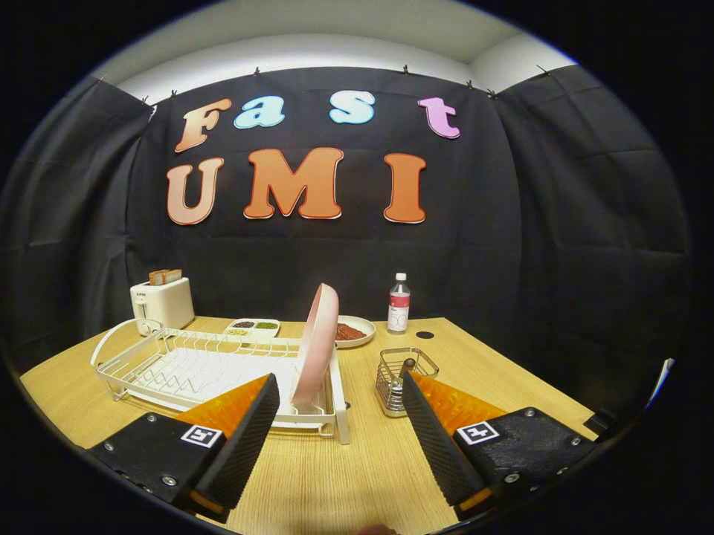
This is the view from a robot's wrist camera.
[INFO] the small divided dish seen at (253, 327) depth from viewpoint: 0.638 meters
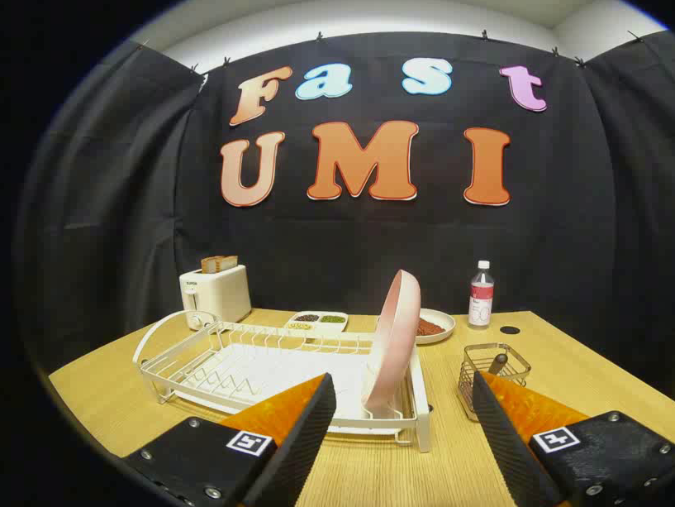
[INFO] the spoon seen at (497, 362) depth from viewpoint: 0.285 meters
